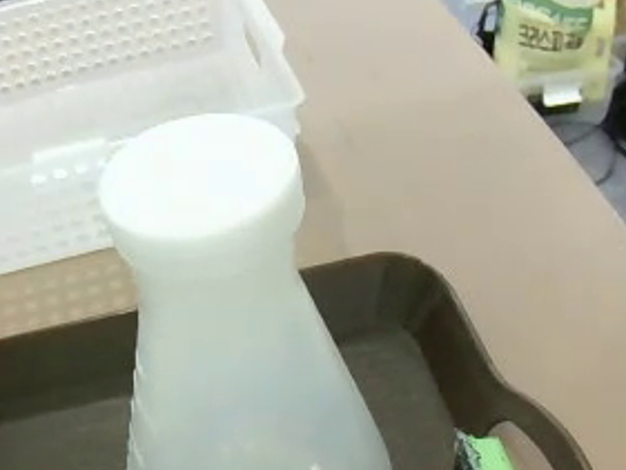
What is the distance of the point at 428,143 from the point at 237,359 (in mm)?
315

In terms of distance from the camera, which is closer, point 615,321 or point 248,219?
point 248,219

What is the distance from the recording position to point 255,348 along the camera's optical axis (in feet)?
0.677

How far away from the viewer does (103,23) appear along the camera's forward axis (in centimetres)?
54.5

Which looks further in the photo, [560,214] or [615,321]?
[560,214]

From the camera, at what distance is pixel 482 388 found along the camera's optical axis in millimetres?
331

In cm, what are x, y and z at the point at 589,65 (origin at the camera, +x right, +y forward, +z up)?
(68.2, 188.6, 41.6)

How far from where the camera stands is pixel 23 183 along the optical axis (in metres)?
0.390

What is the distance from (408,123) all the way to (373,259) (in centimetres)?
16.4

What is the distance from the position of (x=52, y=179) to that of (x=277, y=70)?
134 millimetres

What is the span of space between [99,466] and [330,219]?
0.189 metres

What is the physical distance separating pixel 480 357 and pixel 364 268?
7.0 cm

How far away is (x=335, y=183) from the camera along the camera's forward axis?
0.469 meters

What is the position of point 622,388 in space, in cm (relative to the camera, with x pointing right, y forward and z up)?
(14.3, 34.9, -6.8)

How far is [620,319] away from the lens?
1.245 feet

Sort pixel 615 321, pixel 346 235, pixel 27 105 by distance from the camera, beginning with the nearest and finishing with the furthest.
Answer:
pixel 615 321, pixel 346 235, pixel 27 105

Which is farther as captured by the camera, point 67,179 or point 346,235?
point 346,235

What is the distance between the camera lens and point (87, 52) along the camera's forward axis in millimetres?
555

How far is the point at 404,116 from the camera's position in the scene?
1.696ft

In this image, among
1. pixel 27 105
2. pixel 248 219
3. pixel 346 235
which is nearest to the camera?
pixel 248 219

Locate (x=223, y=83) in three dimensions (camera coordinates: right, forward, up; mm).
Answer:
(-61, 557, 106)

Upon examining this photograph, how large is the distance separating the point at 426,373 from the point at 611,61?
1.794 meters

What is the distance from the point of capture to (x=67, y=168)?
15.46 inches
